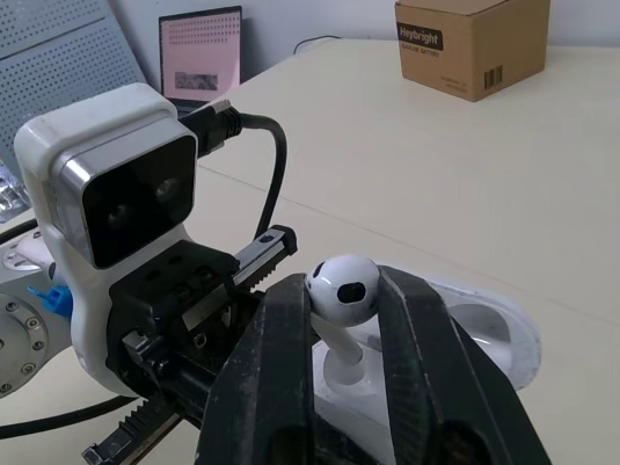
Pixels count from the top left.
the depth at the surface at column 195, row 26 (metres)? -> Approximately 1.055 m.
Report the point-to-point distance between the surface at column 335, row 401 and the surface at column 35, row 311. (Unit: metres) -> 0.155 m or so.
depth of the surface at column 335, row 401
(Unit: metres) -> It's about 0.120 m away.
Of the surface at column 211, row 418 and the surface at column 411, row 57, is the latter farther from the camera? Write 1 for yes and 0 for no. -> 1
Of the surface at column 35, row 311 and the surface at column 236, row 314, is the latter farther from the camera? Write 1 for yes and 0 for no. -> 0
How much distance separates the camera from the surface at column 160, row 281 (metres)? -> Depth: 0.153 m.
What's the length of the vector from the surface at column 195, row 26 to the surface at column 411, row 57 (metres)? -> Roughly 0.654 m.
